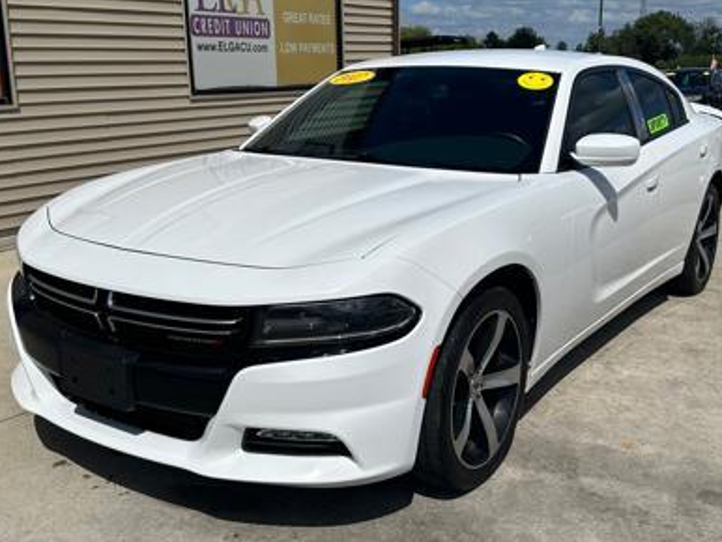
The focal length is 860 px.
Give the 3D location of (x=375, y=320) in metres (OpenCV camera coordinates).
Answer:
(0.04, 0.15, 2.55)

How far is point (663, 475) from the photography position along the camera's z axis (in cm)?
322

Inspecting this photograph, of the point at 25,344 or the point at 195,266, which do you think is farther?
the point at 25,344

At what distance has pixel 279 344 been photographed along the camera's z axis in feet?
8.19

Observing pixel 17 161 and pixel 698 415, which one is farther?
pixel 17 161

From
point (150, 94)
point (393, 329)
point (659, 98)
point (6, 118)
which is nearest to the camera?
point (393, 329)

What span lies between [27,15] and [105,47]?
84cm

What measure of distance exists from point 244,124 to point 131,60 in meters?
1.69

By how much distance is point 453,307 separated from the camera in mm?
2727

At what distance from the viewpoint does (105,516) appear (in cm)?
291

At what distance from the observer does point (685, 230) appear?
16.6ft

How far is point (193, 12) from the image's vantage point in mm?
8677

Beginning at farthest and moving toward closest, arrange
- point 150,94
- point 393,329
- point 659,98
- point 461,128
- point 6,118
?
point 150,94 > point 6,118 > point 659,98 > point 461,128 > point 393,329

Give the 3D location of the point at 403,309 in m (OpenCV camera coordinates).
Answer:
(0.13, 0.12, 2.59)

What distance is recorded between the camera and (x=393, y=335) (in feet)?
8.41

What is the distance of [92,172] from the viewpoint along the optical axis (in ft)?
25.7

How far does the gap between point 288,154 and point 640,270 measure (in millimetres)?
1867

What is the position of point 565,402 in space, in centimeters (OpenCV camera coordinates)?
(93, 60, 391)

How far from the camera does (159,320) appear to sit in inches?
102

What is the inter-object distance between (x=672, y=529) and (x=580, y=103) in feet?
6.35

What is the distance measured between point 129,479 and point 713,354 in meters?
3.10

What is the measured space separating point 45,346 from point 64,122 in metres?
5.09

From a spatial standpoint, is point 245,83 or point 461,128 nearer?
point 461,128
